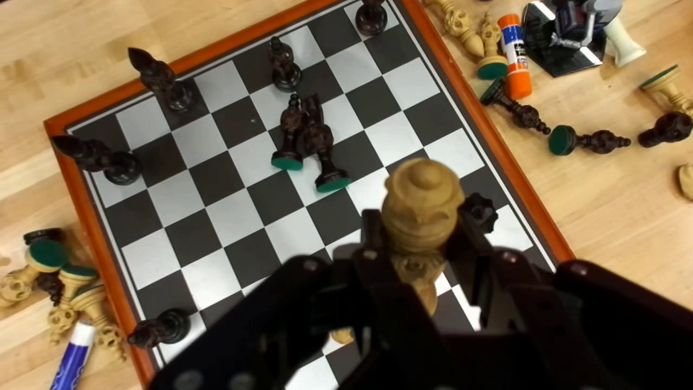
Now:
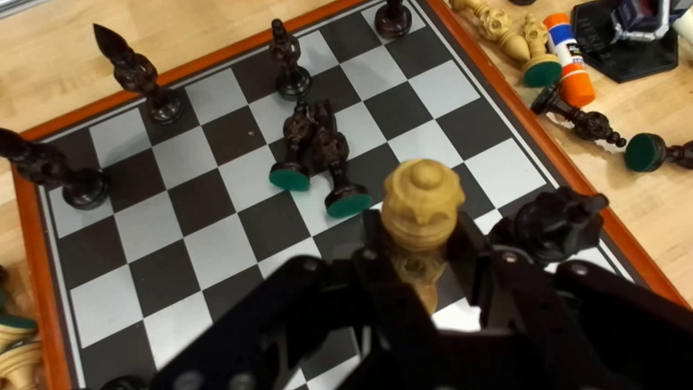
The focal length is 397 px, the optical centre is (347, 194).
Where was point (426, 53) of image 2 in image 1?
[398, 50]
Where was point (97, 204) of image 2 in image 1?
[133, 181]
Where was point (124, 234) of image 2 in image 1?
[157, 205]
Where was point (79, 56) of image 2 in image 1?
[92, 40]
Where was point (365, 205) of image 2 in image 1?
[346, 184]
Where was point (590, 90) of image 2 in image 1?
[528, 87]
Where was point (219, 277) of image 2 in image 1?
[235, 237]
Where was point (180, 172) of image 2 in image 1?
[197, 154]
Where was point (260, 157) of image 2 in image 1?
[262, 142]
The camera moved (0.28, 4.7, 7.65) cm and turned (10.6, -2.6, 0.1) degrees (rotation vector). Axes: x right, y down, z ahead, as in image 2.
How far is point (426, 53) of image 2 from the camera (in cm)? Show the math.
Match in image 1: (398, 50)
Lens distortion: small
Corrected for the turn = (398, 50) rotated by (-10.6, 2.6, -0.1) degrees = (413, 128)
Parallax in y = 128 - 53 = 75 px
Pixels from centre = 128 - 194 = -66 px
Depth = (focal length * move down - pixels from centre * move ahead) / parallax = (397 * 4.7 - (-66) * 7.65) / 75 = (1865.9 - (-504.9)) / 75 = 2370.8 / 75 = 31.6 cm
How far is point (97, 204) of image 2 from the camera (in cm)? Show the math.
Match in image 1: (133, 181)
Lens distortion: small
Corrected for the turn = (133, 181) rotated by (-10.6, 2.6, -0.1) degrees = (154, 255)
Parallax in x = 154 - 97 = 57 px
Pixels from centre = 154 - 347 = -193 px
Depth = (focal length * move right - pixels from centre * move ahead) / parallax = (397 * 0.28 - (-193) * 7.65) / 57 = (111.16 - (-1476.45)) / 57 = 1587.61 / 57 = 27.9 cm
